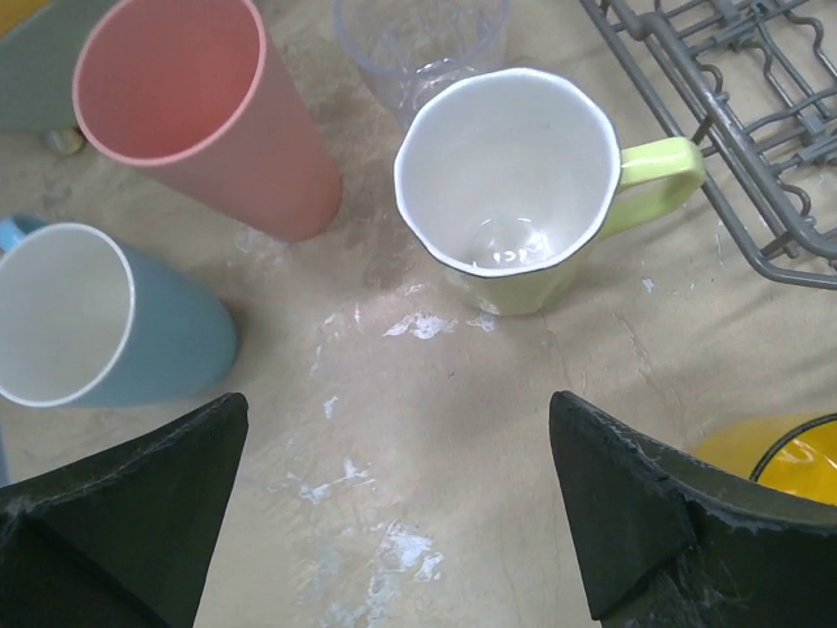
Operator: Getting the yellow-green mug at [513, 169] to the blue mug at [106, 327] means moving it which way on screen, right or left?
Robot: left
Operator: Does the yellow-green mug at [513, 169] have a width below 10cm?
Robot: yes
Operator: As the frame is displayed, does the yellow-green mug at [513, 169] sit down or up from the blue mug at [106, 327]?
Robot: up
